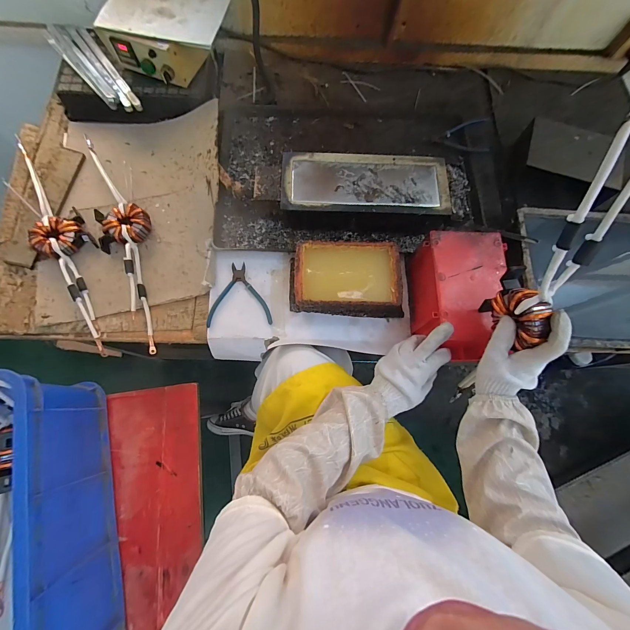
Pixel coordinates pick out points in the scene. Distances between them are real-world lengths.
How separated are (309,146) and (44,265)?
649 mm

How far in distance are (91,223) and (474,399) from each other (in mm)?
848

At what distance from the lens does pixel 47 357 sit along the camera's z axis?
1352 mm

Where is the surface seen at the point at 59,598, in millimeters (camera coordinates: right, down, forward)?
(-358, 396, 413)

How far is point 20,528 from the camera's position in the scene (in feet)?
1.255

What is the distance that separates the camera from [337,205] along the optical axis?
0.584 metres

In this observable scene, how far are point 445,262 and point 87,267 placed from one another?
0.738 meters

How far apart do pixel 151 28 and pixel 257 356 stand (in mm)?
733

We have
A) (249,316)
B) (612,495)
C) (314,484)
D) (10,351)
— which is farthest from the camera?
(10,351)

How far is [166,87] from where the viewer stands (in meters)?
0.707

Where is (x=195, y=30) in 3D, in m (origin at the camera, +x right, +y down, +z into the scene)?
(-0.254, -0.602, 0.625)

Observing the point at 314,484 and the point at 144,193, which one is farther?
the point at 144,193

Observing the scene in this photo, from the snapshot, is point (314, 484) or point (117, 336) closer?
point (314, 484)

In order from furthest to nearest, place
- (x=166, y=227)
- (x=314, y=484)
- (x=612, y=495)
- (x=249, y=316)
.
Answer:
(x=612, y=495) → (x=166, y=227) → (x=249, y=316) → (x=314, y=484)

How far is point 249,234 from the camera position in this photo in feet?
2.132

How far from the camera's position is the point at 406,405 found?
0.474 metres

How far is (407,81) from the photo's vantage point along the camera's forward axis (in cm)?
82.2

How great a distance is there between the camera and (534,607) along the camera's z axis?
20.0cm

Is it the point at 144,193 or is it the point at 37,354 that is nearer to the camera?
the point at 144,193

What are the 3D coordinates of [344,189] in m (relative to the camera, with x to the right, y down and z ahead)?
(0.060, -0.254, 0.596)

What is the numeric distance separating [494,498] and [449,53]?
108.7 cm

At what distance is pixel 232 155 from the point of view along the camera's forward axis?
707 mm

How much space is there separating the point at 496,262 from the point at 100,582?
86.6cm
